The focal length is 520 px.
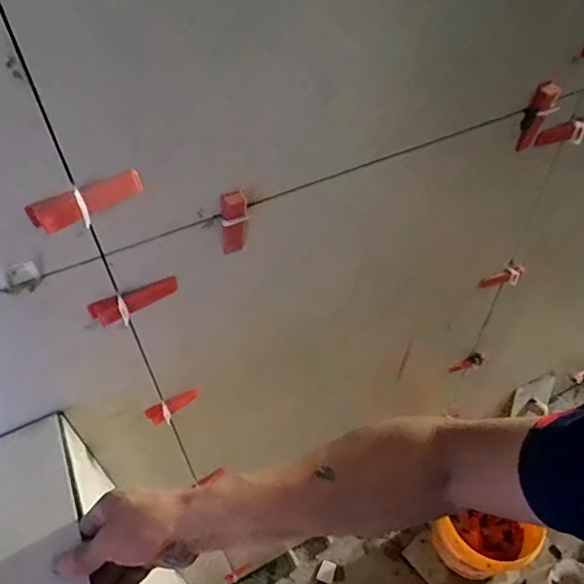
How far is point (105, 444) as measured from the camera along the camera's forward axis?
2.180 ft

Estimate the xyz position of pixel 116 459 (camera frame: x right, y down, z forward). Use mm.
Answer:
(-235, 226, 695)

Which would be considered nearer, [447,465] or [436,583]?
[447,465]

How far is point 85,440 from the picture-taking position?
641 millimetres

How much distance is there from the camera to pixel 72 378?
570 mm

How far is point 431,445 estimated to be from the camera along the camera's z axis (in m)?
0.428

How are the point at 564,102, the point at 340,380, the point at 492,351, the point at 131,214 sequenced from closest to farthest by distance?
the point at 131,214
the point at 564,102
the point at 340,380
the point at 492,351

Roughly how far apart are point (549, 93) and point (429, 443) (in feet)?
1.462

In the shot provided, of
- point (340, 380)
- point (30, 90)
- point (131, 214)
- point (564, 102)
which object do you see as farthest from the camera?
point (340, 380)

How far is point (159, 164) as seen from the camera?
16.75 inches

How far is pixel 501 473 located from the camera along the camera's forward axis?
395 millimetres

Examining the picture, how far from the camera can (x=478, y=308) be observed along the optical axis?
96.6 cm

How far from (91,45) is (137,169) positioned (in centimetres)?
9.8

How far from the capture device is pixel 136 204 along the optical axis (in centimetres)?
44.3

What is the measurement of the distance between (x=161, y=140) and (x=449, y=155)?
38.8 cm

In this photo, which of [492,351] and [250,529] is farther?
[492,351]

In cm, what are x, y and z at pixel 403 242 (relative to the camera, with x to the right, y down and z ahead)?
(17.7, -7.8, 82.0)

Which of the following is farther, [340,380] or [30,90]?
[340,380]

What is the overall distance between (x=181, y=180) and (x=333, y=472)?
284 millimetres

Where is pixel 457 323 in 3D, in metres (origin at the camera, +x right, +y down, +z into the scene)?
(0.318, 0.061, 0.993)

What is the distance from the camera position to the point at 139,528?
42.2 centimetres

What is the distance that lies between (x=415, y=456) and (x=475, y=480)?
49 mm

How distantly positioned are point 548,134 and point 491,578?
1.190m
